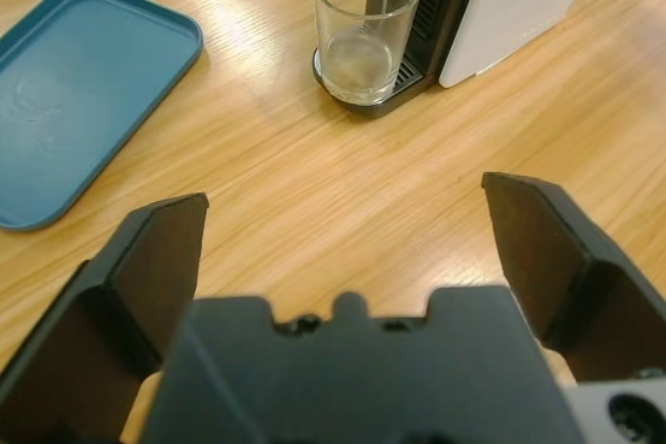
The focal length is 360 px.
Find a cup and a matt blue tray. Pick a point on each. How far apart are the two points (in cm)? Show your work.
Cup: pixel (363, 1), depth ≈ 28.4 cm
Matt blue tray: pixel (51, 101), depth ≈ 30.6 cm
Offset across the image ≈ 27.9 cm
Depth offset = 30.6 - 28.4 = 2.2 cm
Total distance = √(offset across the image² + depth offset²) = √(27.9² + 2.2²) = 28.0 cm
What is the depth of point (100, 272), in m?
0.073
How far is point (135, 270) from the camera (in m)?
0.079
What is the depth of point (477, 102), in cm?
33.5
